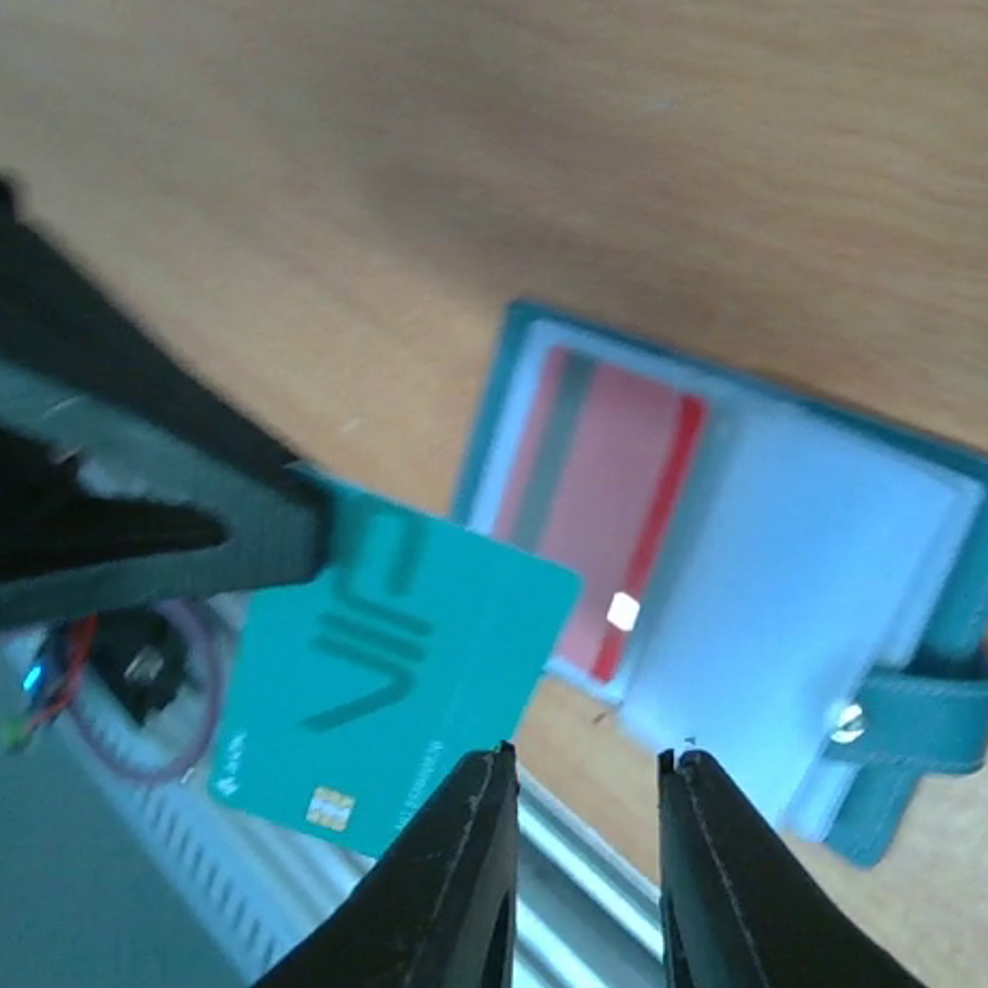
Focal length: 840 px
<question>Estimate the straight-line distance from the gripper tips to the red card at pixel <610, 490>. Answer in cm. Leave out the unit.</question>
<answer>14</answer>
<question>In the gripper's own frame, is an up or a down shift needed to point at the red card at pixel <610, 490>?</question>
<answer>down</answer>
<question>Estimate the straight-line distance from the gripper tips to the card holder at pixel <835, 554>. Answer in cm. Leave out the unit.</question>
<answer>12</answer>
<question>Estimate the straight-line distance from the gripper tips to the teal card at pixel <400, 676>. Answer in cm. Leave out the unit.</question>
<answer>7</answer>
